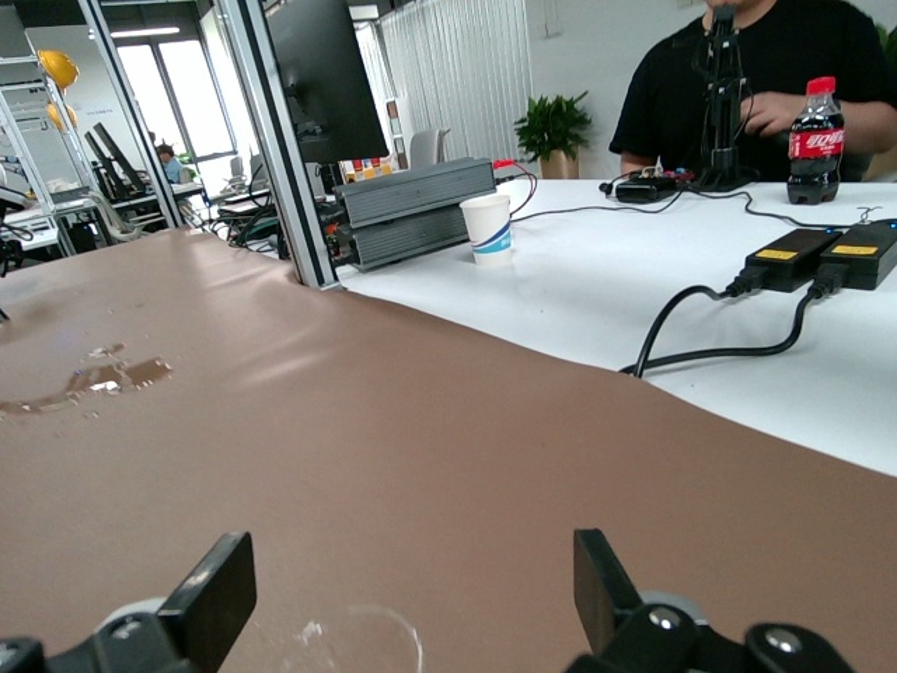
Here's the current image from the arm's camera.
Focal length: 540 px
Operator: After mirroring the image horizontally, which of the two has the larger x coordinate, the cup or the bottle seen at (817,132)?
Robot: The cup.
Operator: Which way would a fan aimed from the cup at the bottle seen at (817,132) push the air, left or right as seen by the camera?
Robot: Right.
